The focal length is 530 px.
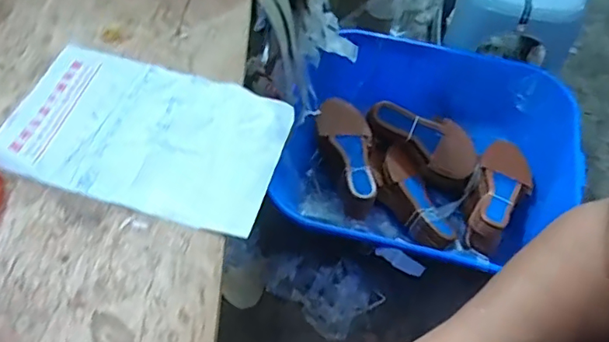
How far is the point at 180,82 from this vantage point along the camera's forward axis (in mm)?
438

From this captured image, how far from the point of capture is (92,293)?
1.135 ft

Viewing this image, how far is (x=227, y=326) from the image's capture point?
1.024m

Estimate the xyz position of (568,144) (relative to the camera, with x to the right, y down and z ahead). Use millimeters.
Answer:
(584, -59, 1181)

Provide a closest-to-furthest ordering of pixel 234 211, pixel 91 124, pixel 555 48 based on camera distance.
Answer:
1. pixel 234 211
2. pixel 91 124
3. pixel 555 48

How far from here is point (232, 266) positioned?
1072 mm

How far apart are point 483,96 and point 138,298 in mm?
1069

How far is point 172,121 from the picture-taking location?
16.41 inches

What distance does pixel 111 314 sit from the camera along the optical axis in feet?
1.112

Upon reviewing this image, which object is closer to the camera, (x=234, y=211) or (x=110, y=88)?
(x=234, y=211)

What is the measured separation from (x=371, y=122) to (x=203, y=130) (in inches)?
31.19

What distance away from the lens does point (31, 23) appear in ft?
1.546

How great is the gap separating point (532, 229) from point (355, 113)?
1.387 ft

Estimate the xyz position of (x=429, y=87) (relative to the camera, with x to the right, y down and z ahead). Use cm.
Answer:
(29.5, -19.8, 126.3)

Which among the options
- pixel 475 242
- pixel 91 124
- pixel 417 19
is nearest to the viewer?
pixel 91 124

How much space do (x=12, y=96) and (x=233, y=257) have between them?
70.0cm

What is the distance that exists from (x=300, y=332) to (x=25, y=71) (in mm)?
752

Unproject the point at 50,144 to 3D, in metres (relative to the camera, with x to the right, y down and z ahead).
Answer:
(-0.192, -0.020, 0.404)

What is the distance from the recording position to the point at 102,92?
0.435 meters

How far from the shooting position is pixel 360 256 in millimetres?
1106

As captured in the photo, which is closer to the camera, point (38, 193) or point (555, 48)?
point (38, 193)

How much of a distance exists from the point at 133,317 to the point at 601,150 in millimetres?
1265
